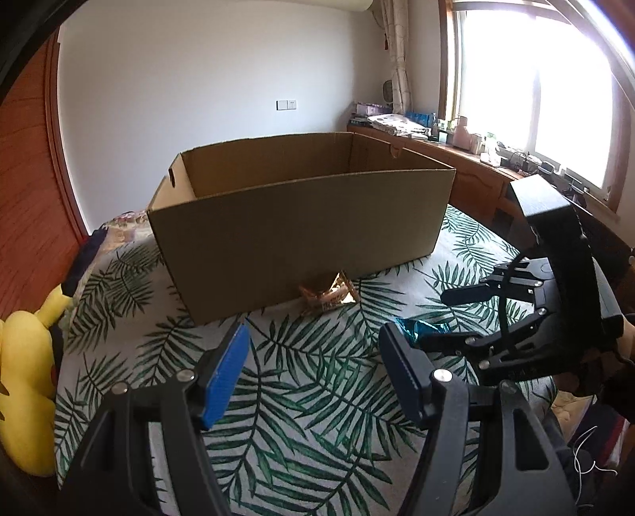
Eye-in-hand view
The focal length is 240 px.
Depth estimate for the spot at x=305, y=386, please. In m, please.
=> 0.171 m
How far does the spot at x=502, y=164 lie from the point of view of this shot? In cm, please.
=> 108.2 cm
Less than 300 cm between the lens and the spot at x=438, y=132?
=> yes
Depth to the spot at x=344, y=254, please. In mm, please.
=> 233 mm
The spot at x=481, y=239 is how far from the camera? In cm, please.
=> 34.8 cm
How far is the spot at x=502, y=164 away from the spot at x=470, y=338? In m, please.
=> 1.550 m
